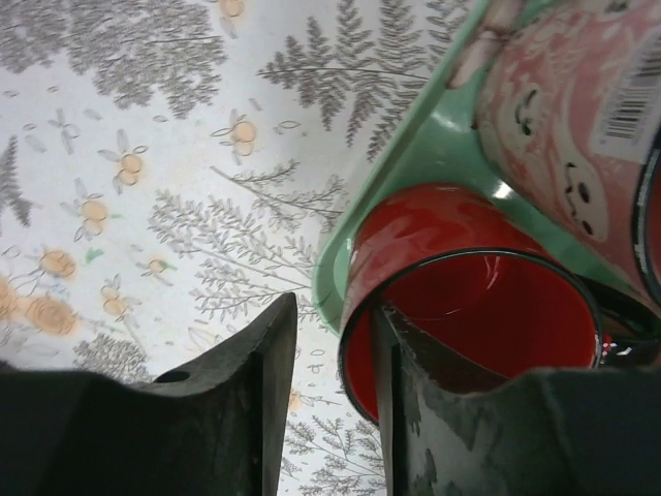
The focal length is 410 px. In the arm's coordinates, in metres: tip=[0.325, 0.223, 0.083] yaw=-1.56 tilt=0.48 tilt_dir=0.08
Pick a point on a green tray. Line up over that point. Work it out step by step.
Green tray: at (435, 145)
Where the gripper would land: (335, 243)
Gap right in the image ≈ 0.047 m
Gap up in the image ≈ 0.049 m
Image right, in the arm's axes = (cos(yaw), sin(yaw)) = (cos(-1.56), sin(-1.56)) = (0.011, -1.000)
Image up, in the arm's axes = (-sin(yaw), cos(yaw)) = (1.000, 0.011)
Move = gap right × image right + gap up × image up = 0.047 × (0.011, -1.000) + 0.049 × (1.000, 0.011) = (0.050, -0.046) m
New position = tip + move = (0.325, 0.223) + (0.050, -0.046) = (0.375, 0.177) m
Length of the move = √(0.050² + (-0.046)²) = 0.068 m
Already lined up (within 0.02 m)? 0.068 ≥ 0.02, so no
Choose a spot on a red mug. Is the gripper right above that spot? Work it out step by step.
Red mug: at (437, 252)
Where the gripper would land: (335, 243)
Gap right in the image ≈ 0.032 m
Gap up in the image ≈ 0.029 m (as if seen from straight overhead; perspective puts the point's pixel below the landing spot)
Image right, in the arm's axes = (cos(yaw), sin(yaw)) = (cos(-1.56), sin(-1.56)) = (0.011, -1.000)
Image up, in the arm's axes = (-sin(yaw), cos(yaw)) = (1.000, 0.011)
Move = gap right × image right + gap up × image up = 0.032 × (0.011, -1.000) + 0.029 × (1.000, 0.011) = (0.029, -0.032) m
New position = tip + move = (0.325, 0.223) + (0.029, -0.032) = (0.354, 0.191) m
Length of the move = √(0.029² + (-0.032)²) = 0.043 m
Lined up (within 0.02 m)? 0.043 ≥ 0.02, so no
